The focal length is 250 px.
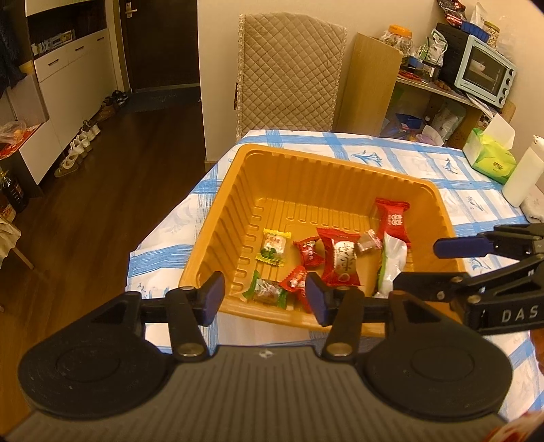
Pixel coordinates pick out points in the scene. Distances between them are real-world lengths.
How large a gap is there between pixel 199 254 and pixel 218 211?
5.0cm

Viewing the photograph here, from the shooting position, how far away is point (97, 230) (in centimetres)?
118.5

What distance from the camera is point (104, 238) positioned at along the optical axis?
3.788 ft

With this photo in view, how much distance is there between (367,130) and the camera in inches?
39.56

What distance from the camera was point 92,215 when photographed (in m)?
1.248

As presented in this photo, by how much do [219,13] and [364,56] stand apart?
2.195 ft

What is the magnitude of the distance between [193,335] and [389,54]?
1034mm

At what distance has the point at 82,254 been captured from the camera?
1.075 metres

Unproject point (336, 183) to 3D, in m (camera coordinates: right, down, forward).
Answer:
(0.090, -0.041, 0.313)

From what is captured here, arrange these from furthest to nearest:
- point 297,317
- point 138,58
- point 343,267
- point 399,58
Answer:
point 138,58, point 399,58, point 343,267, point 297,317

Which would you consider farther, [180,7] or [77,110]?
[180,7]

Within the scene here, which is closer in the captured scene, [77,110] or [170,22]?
[77,110]

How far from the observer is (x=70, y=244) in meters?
1.104

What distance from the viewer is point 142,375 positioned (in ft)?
0.148

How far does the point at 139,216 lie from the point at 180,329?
1.371 m

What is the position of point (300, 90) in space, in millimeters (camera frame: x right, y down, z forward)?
(143, -517, 958)

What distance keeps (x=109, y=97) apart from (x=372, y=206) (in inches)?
107.90

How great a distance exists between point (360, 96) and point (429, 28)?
62.4 cm

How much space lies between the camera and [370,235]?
0.292 meters

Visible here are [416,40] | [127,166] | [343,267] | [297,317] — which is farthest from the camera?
[127,166]

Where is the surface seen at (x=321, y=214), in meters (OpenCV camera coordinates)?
(0.074, -0.002, 0.329)

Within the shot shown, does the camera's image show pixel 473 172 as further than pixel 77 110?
No

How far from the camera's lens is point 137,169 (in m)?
1.532
